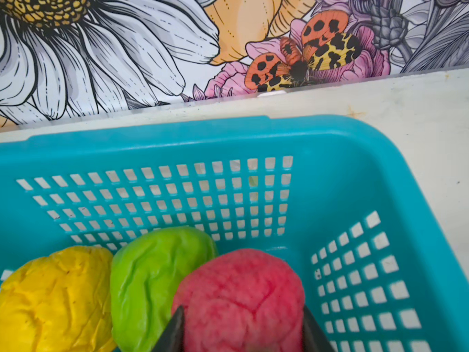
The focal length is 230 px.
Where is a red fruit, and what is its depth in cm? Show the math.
Pixel: (241, 297)
Edges: (184, 319), (302, 312)
Apparent size = sqrt((302 - 184)**2 + (319 - 312)**2) = 118 px
Physical size ~ 4.0 cm
Distance from the camera = focal length * physical size / apparent size = 230 * 4.0 / 118 = 7.8 cm
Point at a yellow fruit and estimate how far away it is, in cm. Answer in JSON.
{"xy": [51, 323], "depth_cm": 12.2}
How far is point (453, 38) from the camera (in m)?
0.308
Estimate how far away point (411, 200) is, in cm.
10.3
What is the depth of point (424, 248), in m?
0.093
